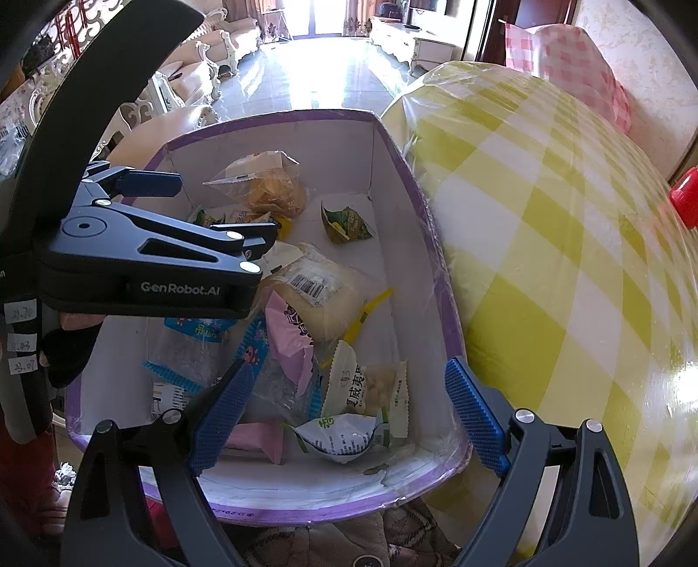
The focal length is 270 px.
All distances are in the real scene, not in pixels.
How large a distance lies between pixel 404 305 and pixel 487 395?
0.14 m

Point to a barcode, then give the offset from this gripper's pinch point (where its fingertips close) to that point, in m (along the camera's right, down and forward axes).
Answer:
(307, 284), offset (-0.034, -0.041, 0.078)

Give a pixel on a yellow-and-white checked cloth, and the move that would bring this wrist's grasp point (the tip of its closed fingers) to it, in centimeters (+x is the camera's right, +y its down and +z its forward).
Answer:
(546, 261), offset (12.6, -5.5, 1.1)

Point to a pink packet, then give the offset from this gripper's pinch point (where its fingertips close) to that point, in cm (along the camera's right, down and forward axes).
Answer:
(288,345), offset (-4.4, 0.2, 5.0)

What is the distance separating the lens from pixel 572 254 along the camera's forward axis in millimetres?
145

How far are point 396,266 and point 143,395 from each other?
10.49 inches

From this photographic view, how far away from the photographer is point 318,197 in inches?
12.47

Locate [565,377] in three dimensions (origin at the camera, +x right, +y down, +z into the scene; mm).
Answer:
(119, 48, 107)

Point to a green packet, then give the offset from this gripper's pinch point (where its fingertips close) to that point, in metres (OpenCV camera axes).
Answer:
[345,221], offset (-0.006, -0.108, 0.147)

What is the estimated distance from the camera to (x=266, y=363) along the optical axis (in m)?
0.19

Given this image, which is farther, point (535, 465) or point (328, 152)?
point (328, 152)

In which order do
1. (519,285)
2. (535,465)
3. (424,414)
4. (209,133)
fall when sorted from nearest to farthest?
(535,465) → (519,285) → (424,414) → (209,133)

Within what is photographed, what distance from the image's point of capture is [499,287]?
13.1 cm

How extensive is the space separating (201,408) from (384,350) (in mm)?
181

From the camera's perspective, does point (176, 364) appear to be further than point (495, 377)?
Yes

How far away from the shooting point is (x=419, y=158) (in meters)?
0.18

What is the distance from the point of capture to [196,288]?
8.0 centimetres

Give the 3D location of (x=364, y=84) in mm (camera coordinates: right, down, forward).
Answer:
(134, -1946, 1999)

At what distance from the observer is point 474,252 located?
141 millimetres

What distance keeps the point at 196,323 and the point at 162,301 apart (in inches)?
5.14

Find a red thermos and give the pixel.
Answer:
(684, 196)

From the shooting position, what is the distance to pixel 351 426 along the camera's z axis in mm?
173
